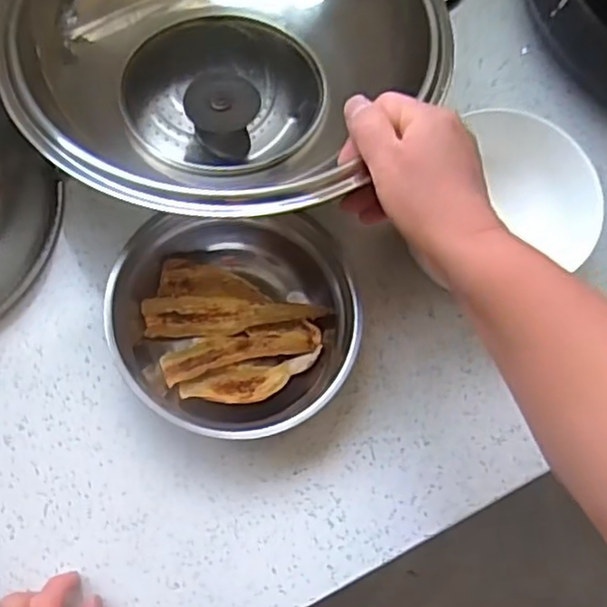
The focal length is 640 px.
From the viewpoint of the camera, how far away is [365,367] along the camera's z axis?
0.523 meters

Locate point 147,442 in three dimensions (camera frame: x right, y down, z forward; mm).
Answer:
(-123, 110, 475)

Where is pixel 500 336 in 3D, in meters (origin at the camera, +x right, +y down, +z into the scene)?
(0.106, 0.022, 0.372)

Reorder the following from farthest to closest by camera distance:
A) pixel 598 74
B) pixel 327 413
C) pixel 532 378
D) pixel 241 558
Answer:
1. pixel 598 74
2. pixel 327 413
3. pixel 241 558
4. pixel 532 378

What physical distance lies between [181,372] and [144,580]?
0.162 m

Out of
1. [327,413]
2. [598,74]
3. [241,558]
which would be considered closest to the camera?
[241,558]

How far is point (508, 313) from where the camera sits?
36.4cm

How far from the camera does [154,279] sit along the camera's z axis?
0.501m

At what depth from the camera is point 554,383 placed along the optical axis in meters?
0.348

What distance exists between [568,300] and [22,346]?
38.2cm

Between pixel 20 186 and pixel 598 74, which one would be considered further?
pixel 598 74

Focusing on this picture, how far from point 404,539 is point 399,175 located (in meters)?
0.270

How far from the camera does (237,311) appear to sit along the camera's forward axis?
510 mm

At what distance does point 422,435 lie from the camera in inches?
20.22

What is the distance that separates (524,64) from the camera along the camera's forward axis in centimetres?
64.8

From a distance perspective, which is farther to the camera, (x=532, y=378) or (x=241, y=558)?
(x=241, y=558)

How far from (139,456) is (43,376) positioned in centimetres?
10.0

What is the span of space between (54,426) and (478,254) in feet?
1.060

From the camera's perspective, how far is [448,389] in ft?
1.740

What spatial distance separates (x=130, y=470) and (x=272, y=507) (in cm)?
11.4

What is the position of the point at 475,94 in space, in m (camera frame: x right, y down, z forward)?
(0.146, -0.176, 0.636)

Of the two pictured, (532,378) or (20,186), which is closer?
(532,378)

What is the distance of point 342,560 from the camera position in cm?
46.8
